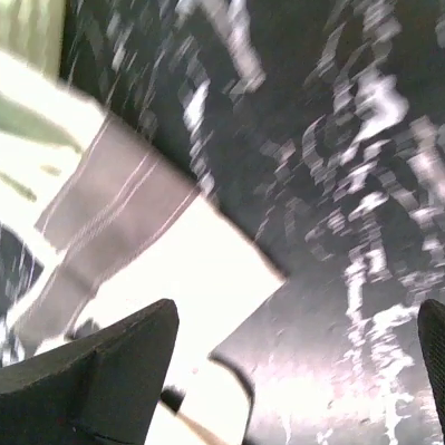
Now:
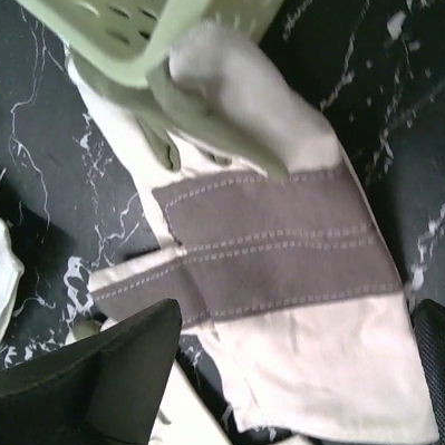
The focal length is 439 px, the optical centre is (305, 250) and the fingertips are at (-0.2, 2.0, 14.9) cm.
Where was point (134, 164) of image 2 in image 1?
[13, 218]
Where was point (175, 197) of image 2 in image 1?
[46, 222]
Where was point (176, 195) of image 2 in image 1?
[46, 219]
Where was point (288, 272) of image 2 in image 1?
[130, 226]
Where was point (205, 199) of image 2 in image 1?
[61, 208]
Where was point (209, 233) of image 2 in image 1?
[72, 231]
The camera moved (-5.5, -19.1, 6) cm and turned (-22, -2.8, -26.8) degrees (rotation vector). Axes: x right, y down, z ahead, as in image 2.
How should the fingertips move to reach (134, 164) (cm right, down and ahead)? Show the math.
In image 1: (13, 218)
Lens distortion: small
Without the rotation = (13, 218) rotated by (22, 2.8, 26.8) degrees = (89, -106)
Shift in y = -106 - 164 = -270 px
Pixels from centre = -106 - 250 = -356 px
Depth = (focal length * move down - pixels from centre * move ahead) / shift = (439 * (-19.1) - (-356) * 6) / (-270) = (-8384.9 - (-2136)) / (-270) = -6248.9 / (-270) = 23.1 cm
Right of the camera = (x - centre x) * depth / focal length = (134 - 305) * 23.1 / 439 = -9.0 cm
Down from the camera = (y - centre y) * depth / focal length = (164 - 250) * 23.1 / 439 = -4.5 cm
From the fingertips = (right, down, depth) - fingertips = (-9.0, -4.5, 23.1) - (-0.2, 2.0, 14.9) = (-8.8, -6.5, 8.2) cm
Between the fingers? no
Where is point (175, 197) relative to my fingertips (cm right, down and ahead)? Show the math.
In image 1: (46, 222)
Lens distortion: small
Without the rotation = (46, 222) rotated by (22, 2.8, 26.8) degrees = (122, -83)
Shift in y = -83 - 197 = -280 px
Pixels from centre = -83 - 250 = -333 px
Depth = (focal length * move down - pixels from centre * move ahead) / shift = (439 * (-19.1) - (-333) * 6) / (-280) = (-8384.9 - (-1998)) / (-280) = -6386.9 / (-280) = 22.8 cm
Right of the camera = (x - centre x) * depth / focal length = (175 - 305) * 22.8 / 439 = -6.8 cm
Down from the camera = (y - centre y) * depth / focal length = (197 - 250) * 22.8 / 439 = -2.8 cm
From the fingertips = (right, down, depth) - fingertips = (-6.8, -2.8, 22.8) - (-0.2, 2.0, 14.9) = (-6.6, -4.8, 7.9) cm
Between the fingers? no
